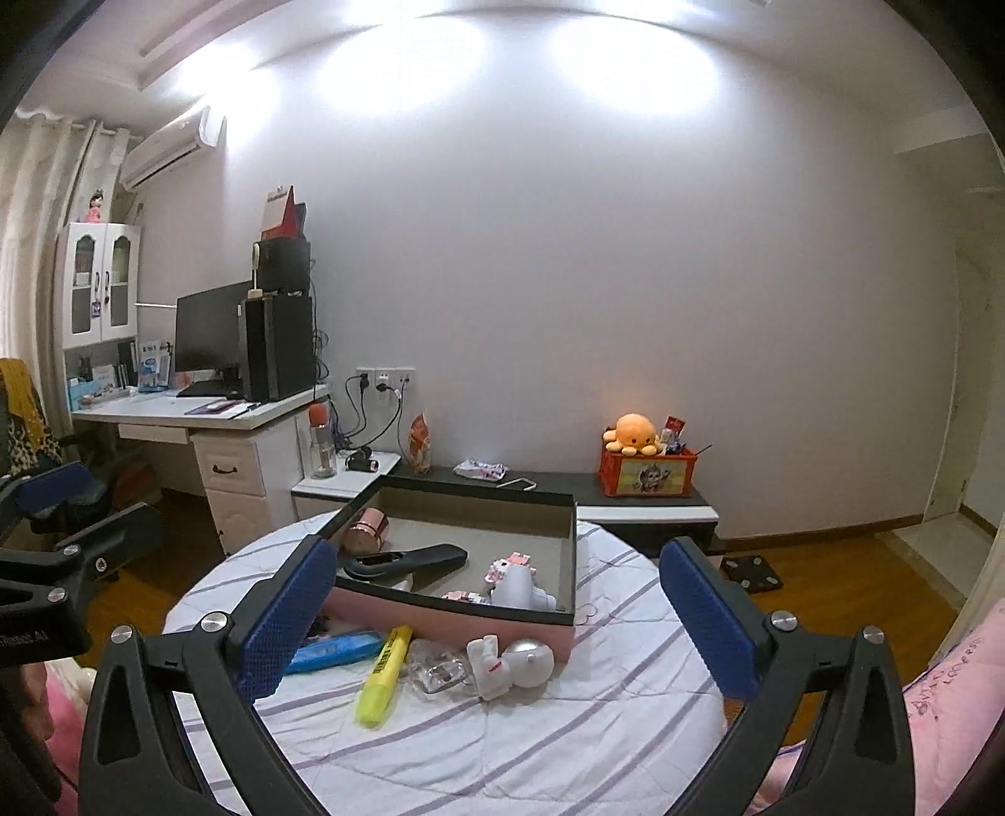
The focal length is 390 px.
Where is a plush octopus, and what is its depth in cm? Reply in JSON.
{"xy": [633, 434], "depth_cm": 123.8}
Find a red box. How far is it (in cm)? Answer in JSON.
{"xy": [657, 477], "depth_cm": 125.5}
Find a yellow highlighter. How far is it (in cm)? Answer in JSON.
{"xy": [378, 690], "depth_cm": 23.7}
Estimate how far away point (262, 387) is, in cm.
114.9
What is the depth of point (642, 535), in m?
1.15
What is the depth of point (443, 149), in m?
1.19
